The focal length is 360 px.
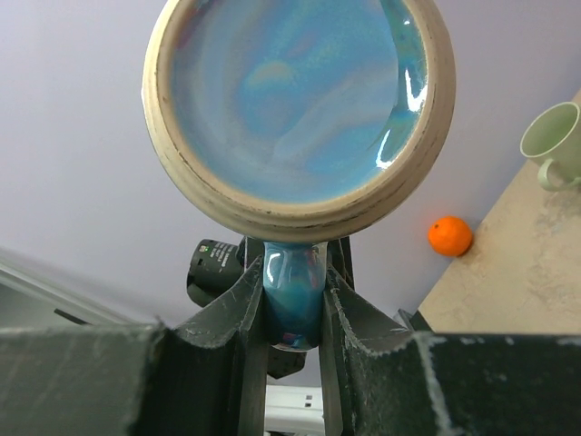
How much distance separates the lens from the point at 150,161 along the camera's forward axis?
64.9 centimetres

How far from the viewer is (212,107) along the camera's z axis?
0.292 ft

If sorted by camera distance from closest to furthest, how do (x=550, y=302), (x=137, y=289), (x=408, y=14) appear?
(x=408, y=14) < (x=550, y=302) < (x=137, y=289)

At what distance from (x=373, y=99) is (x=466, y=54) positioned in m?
0.651

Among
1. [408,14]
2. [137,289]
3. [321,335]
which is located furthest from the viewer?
[137,289]

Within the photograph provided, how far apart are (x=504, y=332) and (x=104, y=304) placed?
83.3 cm

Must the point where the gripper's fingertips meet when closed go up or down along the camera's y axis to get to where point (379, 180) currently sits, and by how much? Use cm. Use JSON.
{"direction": "up", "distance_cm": 2.8}

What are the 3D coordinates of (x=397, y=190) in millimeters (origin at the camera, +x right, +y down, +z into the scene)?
(24, -8, 88)

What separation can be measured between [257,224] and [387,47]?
54 mm

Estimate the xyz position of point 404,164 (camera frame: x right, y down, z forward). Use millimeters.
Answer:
(26, -14, 85)

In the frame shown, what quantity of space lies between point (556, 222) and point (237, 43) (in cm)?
58.7

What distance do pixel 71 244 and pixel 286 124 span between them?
2.468 feet

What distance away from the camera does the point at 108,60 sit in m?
0.595

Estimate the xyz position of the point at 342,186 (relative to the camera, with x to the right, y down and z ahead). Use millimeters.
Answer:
(11, -9, 88)

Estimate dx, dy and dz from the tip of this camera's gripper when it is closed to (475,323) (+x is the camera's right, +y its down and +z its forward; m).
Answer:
(0.285, 0.142, 0.416)

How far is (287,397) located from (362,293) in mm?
446

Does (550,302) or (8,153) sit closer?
(550,302)

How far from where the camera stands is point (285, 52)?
0.087 meters

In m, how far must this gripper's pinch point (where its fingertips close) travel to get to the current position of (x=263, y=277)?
0.039

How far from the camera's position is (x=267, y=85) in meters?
0.088

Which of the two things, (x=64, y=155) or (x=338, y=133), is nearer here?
(x=338, y=133)

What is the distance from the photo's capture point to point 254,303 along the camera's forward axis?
10.0cm

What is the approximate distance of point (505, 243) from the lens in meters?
0.591

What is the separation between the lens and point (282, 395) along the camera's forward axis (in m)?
0.492

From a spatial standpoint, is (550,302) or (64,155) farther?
(64,155)

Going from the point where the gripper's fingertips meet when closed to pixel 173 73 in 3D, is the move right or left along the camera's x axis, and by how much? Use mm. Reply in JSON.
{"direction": "left", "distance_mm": 29}

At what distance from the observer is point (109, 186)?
0.662m
